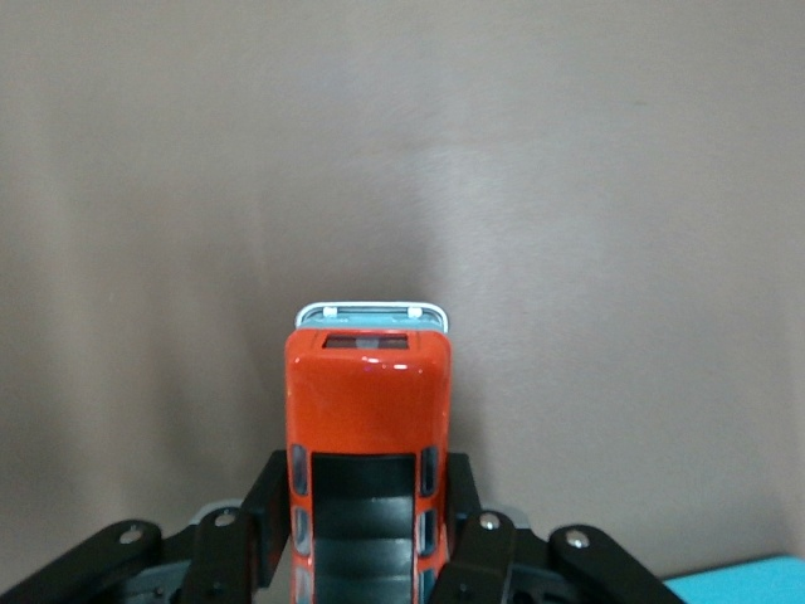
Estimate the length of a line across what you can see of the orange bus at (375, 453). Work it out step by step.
Actual size ≈ 4.3 cm
Edge pixels: (288, 453), (445, 453)
Size in pixels = 445 - 288 = 157 px
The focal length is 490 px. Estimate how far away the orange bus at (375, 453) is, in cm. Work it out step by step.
Distance = focal length × actual size / size in pixels = 490 × 4.3 / 157 = 13.4 cm
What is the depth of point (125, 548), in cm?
10.4
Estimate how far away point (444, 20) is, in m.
0.171
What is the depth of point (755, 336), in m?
0.186
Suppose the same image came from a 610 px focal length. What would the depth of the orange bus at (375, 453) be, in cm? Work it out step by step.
Distance = focal length × actual size / size in pixels = 610 × 4.3 / 157 = 16.7 cm
